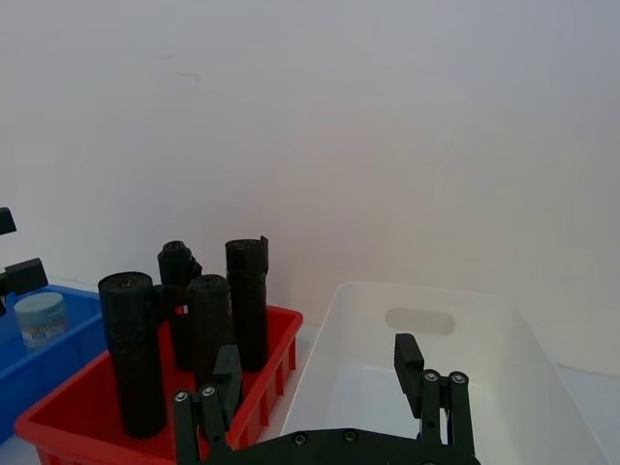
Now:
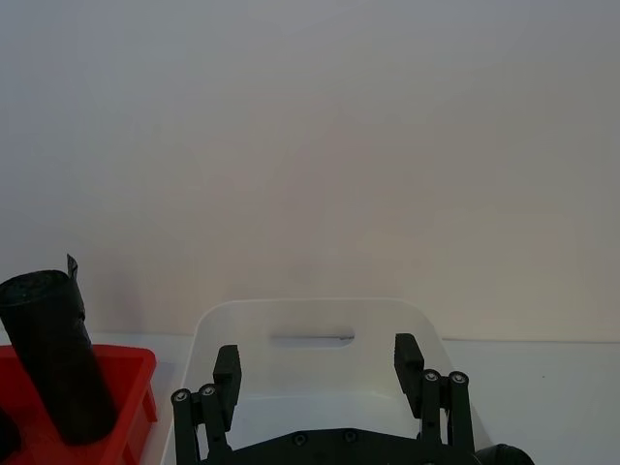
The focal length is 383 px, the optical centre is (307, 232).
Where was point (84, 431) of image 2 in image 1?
[249, 360]
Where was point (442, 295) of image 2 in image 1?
[540, 315]
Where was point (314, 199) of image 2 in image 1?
[428, 217]
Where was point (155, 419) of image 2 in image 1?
[294, 368]
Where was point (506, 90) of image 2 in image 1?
[585, 136]
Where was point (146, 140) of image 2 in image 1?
[316, 170]
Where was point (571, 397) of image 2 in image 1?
out of view
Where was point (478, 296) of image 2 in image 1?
[577, 320]
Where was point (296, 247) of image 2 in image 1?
[412, 256]
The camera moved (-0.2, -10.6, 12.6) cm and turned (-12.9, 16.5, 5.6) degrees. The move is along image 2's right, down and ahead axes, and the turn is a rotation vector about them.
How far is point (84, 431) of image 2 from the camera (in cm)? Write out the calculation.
In image 1: (249, 360)
Lens distortion: small
With the camera's turn undone = (249, 360) rotated by (12.9, -16.5, -5.6) degrees = (143, 286)
Parallax in y = 286 − 431 = -145 px
Pixels from centre = 286 − 232 = 54 px
Depth = (focal length × move down − pixels from centre × move ahead) / parallax = (383 × (-10.6) − 54 × 12.6) / (-145) = (-4059.8 − 680.4) / (-145) = -4740.2 / (-145) = 32.7 cm
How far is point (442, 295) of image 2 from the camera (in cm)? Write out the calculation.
In image 1: (540, 315)
Lens distortion: small
With the camera's turn undone = (540, 315) rotated by (12.9, -16.5, -5.6) degrees = (408, 208)
Parallax in y = 208 − 295 = -87 px
Pixels from centre = 208 − 232 = -24 px
Depth = (focal length × move down − pixels from centre × move ahead) / parallax = (383 × (-10.6) − (-24) × 12.6) / (-87) = (-4059.8 − (-302.4)) / (-87) = -3757.4 / (-87) = 43.2 cm
